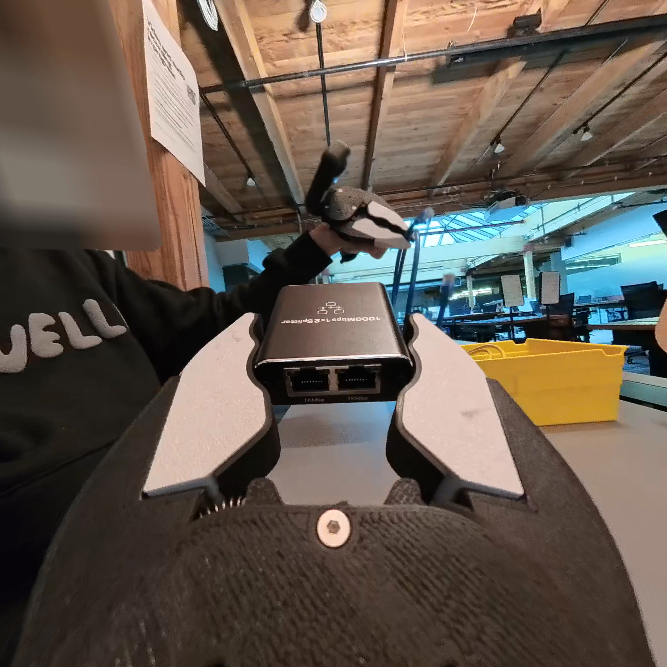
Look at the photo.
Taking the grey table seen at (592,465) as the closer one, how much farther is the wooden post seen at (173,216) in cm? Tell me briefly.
About 55cm further away.
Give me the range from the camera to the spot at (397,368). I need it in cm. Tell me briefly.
The depth is 9cm.
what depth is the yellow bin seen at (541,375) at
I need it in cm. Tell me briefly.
Close to 38cm.
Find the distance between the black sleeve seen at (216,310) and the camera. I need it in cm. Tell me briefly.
53cm from the camera.
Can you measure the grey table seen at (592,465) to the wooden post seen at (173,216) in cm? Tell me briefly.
They're about 105cm apart.
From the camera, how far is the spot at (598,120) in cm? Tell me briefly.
Roughly 401cm.
